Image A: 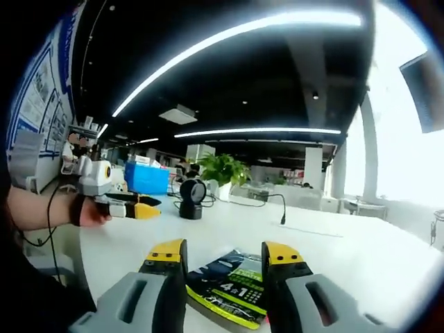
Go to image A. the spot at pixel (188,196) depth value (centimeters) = 45.5
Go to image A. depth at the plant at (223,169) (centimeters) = 95.5
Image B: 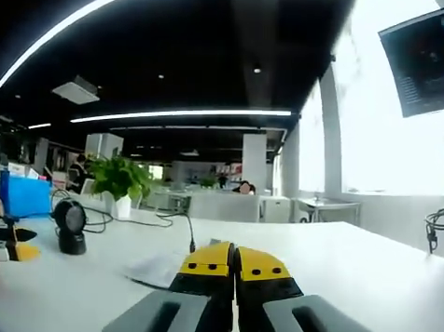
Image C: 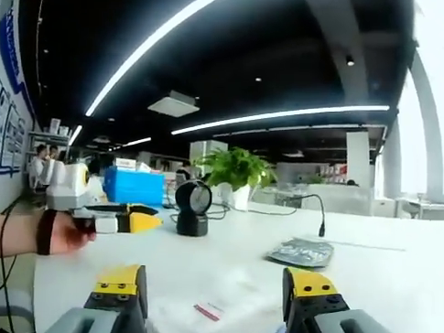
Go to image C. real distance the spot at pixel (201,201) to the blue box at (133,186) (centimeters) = 35.6
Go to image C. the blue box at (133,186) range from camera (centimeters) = 68.4
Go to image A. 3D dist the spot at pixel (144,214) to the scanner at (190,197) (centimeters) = 23.4
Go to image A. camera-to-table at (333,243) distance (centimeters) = 32.6
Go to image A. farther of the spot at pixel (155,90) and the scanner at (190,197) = spot at pixel (155,90)
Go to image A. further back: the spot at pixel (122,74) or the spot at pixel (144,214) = spot at pixel (122,74)
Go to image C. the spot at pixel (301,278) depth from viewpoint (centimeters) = 8.2
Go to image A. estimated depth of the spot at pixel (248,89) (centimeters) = 272.0
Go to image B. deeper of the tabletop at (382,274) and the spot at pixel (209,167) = spot at pixel (209,167)
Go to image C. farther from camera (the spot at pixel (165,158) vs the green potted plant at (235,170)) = spot at pixel (165,158)
